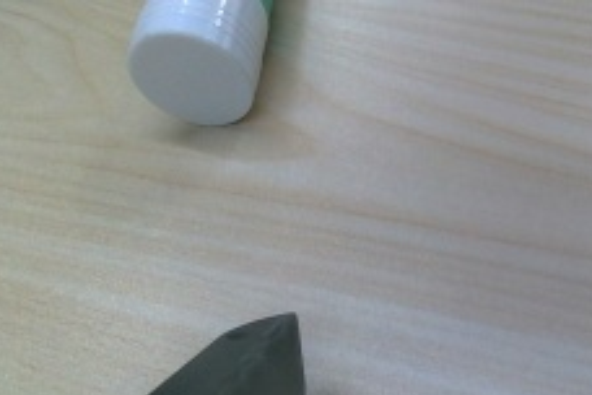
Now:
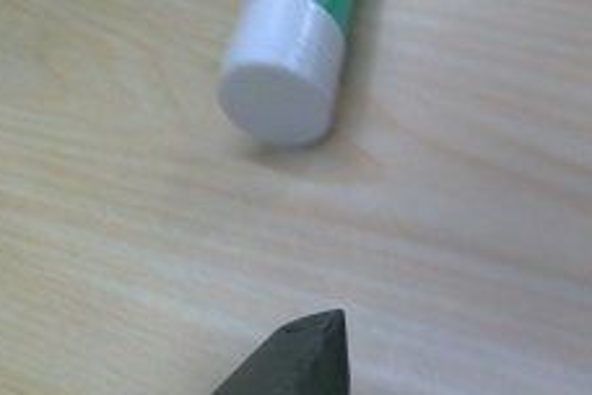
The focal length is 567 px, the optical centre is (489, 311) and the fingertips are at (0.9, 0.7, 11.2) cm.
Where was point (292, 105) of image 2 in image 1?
[213, 81]
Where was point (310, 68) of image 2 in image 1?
[230, 42]
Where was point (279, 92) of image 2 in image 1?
[198, 67]
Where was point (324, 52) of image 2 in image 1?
[245, 26]
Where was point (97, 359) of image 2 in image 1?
[5, 354]
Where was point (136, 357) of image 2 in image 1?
[49, 349]
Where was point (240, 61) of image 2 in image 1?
[151, 32]
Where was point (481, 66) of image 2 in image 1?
[415, 37]
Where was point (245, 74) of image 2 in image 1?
[157, 46]
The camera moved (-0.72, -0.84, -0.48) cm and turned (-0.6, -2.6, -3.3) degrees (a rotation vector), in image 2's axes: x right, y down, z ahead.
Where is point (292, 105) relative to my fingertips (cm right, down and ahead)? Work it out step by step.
Same point in image 1: (213, 81)
Lens distortion: small
Without the rotation = (213, 81) rotated by (0.6, 2.6, 3.3) degrees = (257, 64)
Shift in y = 64 - 105 = -41 px
Pixels from centre = 64 - 311 = -247 px
Depth = (focal length × move down - pixels from centre × move ahead) / shift = (567 × (-0.84) - (-247) × (-0.48)) / (-41) = (-476.28 - 118.56) / (-41) = -594.84 / (-41) = 14.5 cm
Right of the camera = (x - centre x) × depth / focal length = (292 - 489) × 14.5 / 567 = -5.0 cm
Down from the camera = (y - centre y) × depth / focal length = (105 - 311) × 14.5 / 567 = -5.3 cm
Offset = (right, down, depth) - fingertips = (-5.0, -5.3, 14.5) - (0.9, 0.7, 11.2) = (-5.9, -6.0, 3.3) cm
Between the fingers? no
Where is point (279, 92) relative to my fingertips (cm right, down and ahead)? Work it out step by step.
Same point in image 1: (198, 67)
Lens distortion: small
Without the rotation = (198, 67) rotated by (0.6, 2.6, 3.3) degrees = (243, 50)
Shift in y = 50 - 92 = -42 px
Pixels from centre = 50 - 311 = -261 px
Depth = (focal length × move down - pixels from centre × move ahead) / shift = (567 × (-0.84) - (-261) × (-0.48)) / (-42) = (-476.28 - 125.28) / (-42) = -601.56 / (-42) = 14.3 cm
Right of the camera = (x - centre x) × depth / focal length = (279 - 489) × 14.3 / 567 = -5.3 cm
Down from the camera = (y - centre y) × depth / focal length = (92 - 311) × 14.3 / 567 = -5.5 cm
Offset = (right, down, depth) - fingertips = (-5.3, -5.5, 14.3) - (0.9, 0.7, 11.2) = (-6.2, -6.2, 3.1) cm
Between the fingers? no
